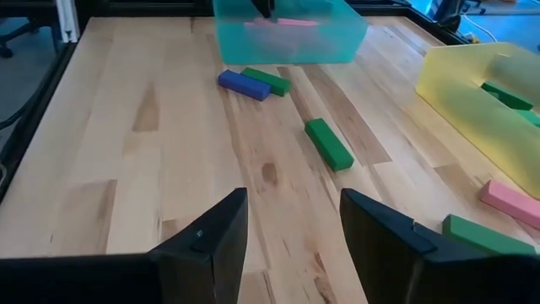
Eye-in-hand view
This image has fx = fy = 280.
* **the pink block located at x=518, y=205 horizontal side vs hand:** right
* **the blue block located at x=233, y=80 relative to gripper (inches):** left 3, up 1, forward 12
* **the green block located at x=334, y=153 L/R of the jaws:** right
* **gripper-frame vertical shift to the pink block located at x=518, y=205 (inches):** down 4
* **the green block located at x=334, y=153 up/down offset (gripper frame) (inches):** down 2
